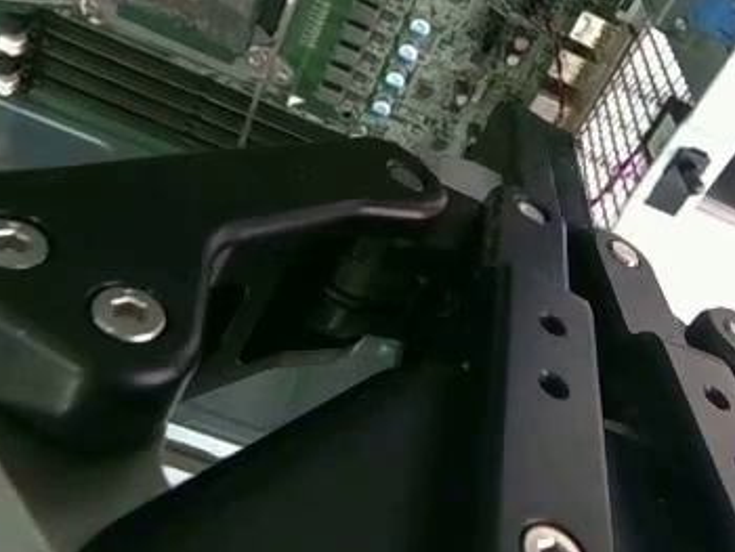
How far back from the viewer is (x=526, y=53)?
0.339m

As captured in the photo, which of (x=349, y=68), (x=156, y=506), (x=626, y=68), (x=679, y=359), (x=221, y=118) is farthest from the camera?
(x=221, y=118)

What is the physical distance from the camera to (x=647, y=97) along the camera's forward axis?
0.812 ft

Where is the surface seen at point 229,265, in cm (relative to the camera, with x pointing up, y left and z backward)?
(0.1, 1.4, -9.1)

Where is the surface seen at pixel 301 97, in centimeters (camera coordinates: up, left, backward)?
(8.0, 2.9, -36.9)

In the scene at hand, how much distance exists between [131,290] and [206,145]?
0.323 m

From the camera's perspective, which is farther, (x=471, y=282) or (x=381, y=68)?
(x=381, y=68)

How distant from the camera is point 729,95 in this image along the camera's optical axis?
7.27 inches

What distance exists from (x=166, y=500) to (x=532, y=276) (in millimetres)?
50

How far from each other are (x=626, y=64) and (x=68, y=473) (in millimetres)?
266

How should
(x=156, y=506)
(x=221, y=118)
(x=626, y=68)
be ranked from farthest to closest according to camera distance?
(x=221, y=118)
(x=626, y=68)
(x=156, y=506)

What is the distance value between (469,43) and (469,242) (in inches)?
9.80

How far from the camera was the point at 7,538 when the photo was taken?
71mm

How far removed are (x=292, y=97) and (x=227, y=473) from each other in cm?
31.5

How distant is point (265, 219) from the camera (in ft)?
0.304

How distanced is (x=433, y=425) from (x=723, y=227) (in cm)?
36.3

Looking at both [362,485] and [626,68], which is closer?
[362,485]

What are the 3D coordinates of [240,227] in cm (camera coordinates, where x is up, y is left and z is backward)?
(0.5, 1.3, -9.0)

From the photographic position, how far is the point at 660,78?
0.798 ft

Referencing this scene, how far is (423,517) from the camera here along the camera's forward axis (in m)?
0.073

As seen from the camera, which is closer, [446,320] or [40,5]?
[446,320]

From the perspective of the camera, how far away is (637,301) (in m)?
0.111

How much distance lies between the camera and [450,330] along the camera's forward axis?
104 millimetres
